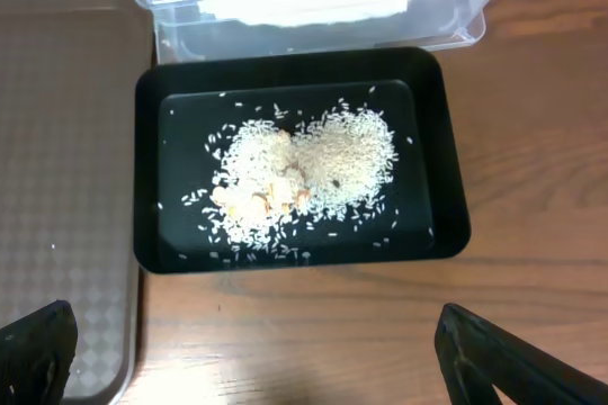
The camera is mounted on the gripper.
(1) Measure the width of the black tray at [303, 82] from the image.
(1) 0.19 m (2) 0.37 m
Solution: 1
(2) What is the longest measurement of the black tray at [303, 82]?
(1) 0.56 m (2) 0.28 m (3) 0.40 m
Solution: 2
